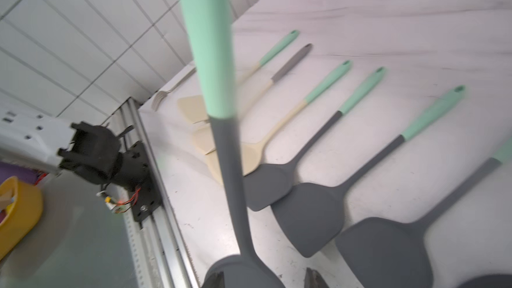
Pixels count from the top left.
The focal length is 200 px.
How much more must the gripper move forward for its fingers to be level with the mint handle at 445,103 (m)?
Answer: Around 0.228m to go.
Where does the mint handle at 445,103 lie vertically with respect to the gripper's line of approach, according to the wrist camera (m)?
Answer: 0.044m up.
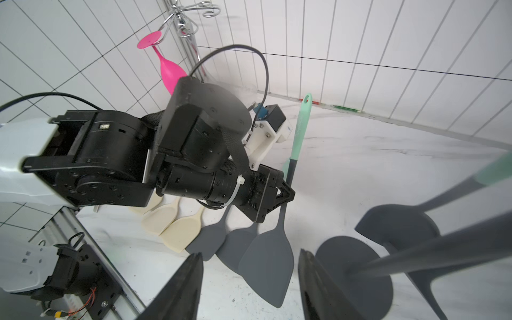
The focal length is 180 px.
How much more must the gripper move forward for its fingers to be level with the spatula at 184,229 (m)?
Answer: Around 0.273m to go.
